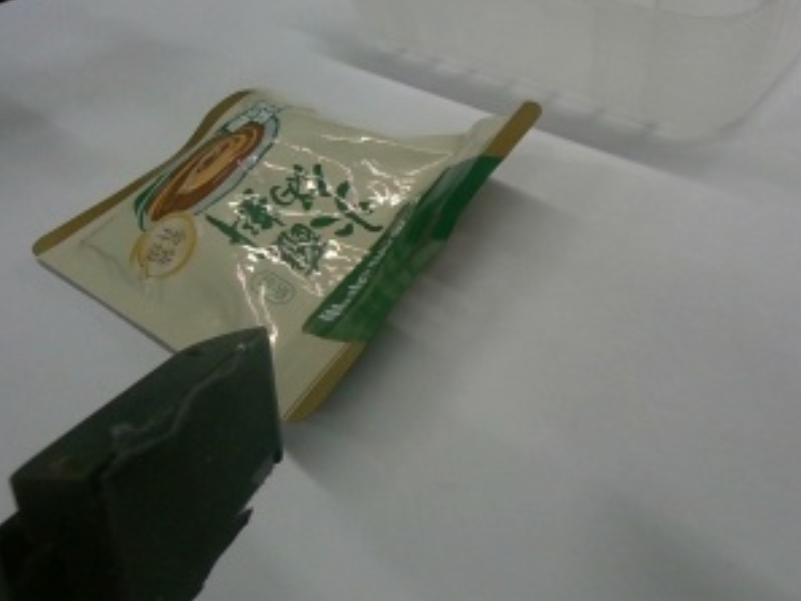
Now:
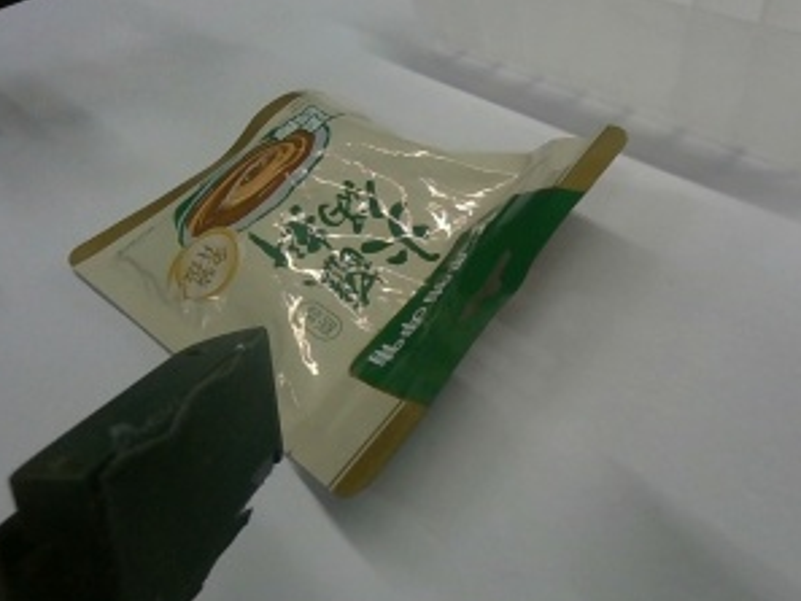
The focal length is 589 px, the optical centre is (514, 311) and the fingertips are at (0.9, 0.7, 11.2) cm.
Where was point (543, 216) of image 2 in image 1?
[467, 184]
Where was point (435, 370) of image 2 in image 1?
[375, 315]
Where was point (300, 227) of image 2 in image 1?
[254, 208]
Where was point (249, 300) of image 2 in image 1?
[208, 275]
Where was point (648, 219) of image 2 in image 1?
[568, 187]
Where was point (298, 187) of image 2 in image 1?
[250, 172]
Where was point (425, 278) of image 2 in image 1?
[369, 246]
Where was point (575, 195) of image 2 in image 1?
[492, 163]
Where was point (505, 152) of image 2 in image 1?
[440, 134]
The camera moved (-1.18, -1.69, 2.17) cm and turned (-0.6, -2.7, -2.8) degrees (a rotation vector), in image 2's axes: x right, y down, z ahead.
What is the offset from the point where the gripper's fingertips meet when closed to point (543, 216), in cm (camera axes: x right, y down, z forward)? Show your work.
Match in image 1: (467, 184)
Lens distortion: small
With the camera's turn undone = (467, 184) rotated by (0.6, 2.7, 2.8) degrees = (501, 176)
Parallax in x = 501 − 543 = -42 px
Pixels from centre = 501 − 514 = -13 px
Depth = (focal length × move right − pixels from centre × move ahead) ÷ parallax = (589 × (-1.18) − (-13) × 2.17) ÷ (-42) = (-695.02 − (-28.21)) ÷ (-42) = -666.81 ÷ (-42) = 15.9 cm
Right of the camera = (x − centre x) × depth ÷ focal length = (543 − 514) × 15.9 ÷ 589 = 0.8 cm
Down from the camera = (y − centre y) × depth ÷ focal length = (216 − 311) × 15.9 ÷ 589 = -2.6 cm
From the fingertips = (right, down, depth) − fingertips = (0.8, -2.6, 15.9) − (0.9, 0.7, 11.2) = (-0.1, -3.3, 4.7) cm
Between the fingers? no
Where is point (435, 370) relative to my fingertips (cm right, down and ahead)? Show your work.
Match in image 1: (375, 315)
Lens distortion: small
With the camera's turn undone = (375, 315) rotated by (0.6, 2.7, 2.8) degrees = (404, 303)
Parallax in y = 303 − 370 = -67 px
Pixels from centre = 303 − 311 = -8 px
Depth = (focal length × move down − pixels from centre × move ahead) ÷ parallax = (589 × (-1.69) − (-8) × 2.17) ÷ (-67) = (-995.41 − (-17.36)) ÷ (-67) = -978.05 ÷ (-67) = 14.6 cm
Right of the camera = (x − centre x) × depth ÷ focal length = (435 − 514) × 14.6 ÷ 589 = -2.0 cm
Down from the camera = (y − centre y) × depth ÷ focal length = (370 − 311) × 14.6 ÷ 589 = 1.5 cm
From the fingertips = (right, down, depth) − fingertips = (-2.0, 1.5, 14.6) − (0.9, 0.7, 11.2) = (-2.9, 0.8, 3.4) cm
Between the fingers? no
